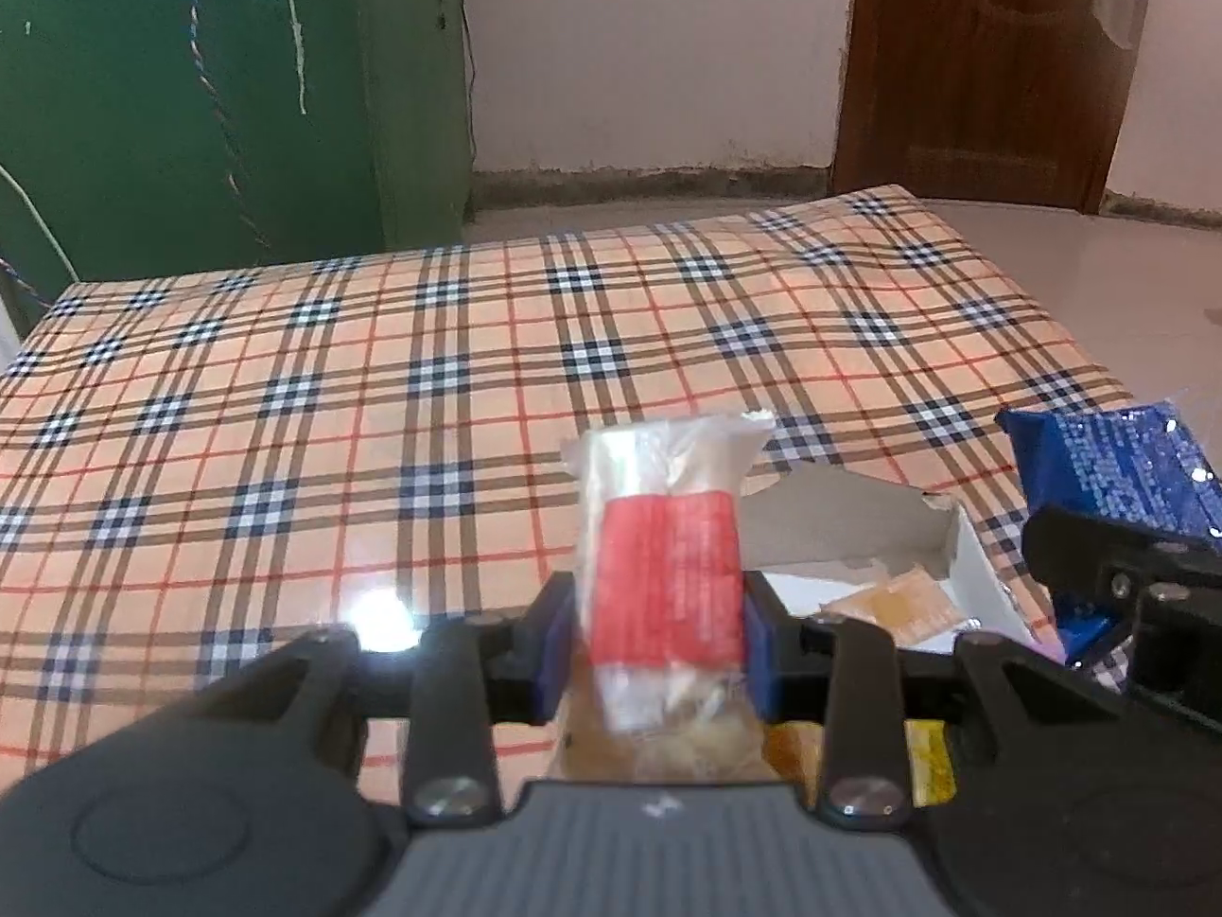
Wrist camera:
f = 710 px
Query: In the camera view, which way is the plaid bed cover near (193, 467) from the red label: left or right?
Result: left
Query: Is the red label small enough across to fit between gripper fingers set to 1.4 centimetres? True or false?
Result: False.
Query: When the red label is the comparison point, does the plaid bed cover near (193, 467) sit farther from the camera or closer to it?
Result: farther
